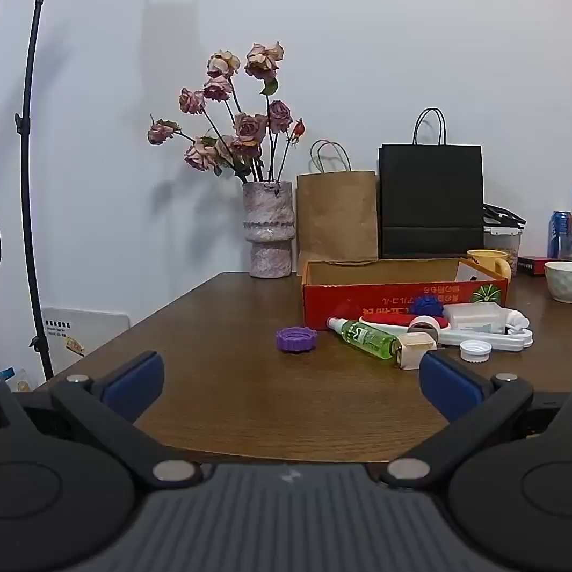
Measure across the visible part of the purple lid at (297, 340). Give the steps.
Real span ~ 5.4 cm
Endpoints: (275, 340), (317, 340)
Span in the image = 317 - 275 = 42 px
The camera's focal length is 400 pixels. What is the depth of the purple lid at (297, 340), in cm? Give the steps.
Distance = focal length * real span / span in the image = 400 * 5.4 / 42 = 51.4 cm
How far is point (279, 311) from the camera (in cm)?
70.4
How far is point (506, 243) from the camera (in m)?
0.900
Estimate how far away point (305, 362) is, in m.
0.482
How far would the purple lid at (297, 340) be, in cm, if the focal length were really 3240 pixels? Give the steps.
Distance = focal length * real span / span in the image = 3240 * 5.4 / 42 = 416.6 cm
